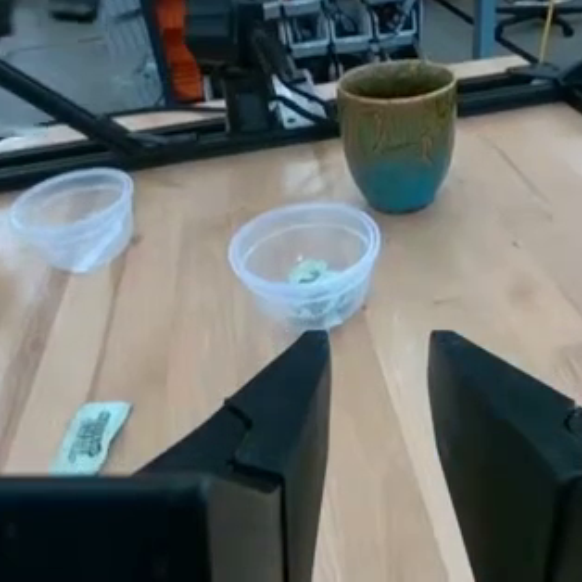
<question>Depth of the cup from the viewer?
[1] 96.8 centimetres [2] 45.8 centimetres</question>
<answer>2</answer>
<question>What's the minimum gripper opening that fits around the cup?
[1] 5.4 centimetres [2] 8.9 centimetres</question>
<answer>2</answer>
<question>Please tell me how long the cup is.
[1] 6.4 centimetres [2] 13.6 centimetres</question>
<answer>2</answer>
